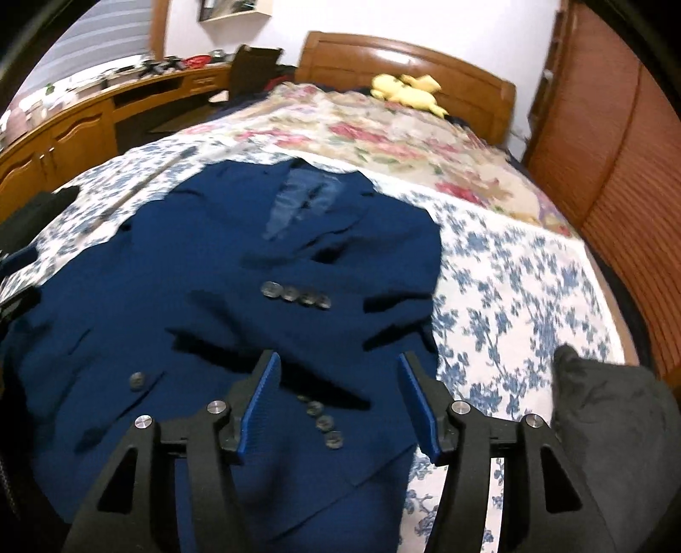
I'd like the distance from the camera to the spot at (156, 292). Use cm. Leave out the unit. 26.4
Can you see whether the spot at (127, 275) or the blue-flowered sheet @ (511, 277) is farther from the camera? blue-flowered sheet @ (511, 277)
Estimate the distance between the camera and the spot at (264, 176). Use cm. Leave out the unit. 49.4
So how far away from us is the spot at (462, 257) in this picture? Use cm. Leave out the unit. 44.0
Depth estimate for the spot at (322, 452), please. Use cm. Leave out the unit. 19.4
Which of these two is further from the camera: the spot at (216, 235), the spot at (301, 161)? spot at (301, 161)
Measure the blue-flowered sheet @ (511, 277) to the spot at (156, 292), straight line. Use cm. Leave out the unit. 55.9
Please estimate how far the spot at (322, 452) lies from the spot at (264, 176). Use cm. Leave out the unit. 49.2
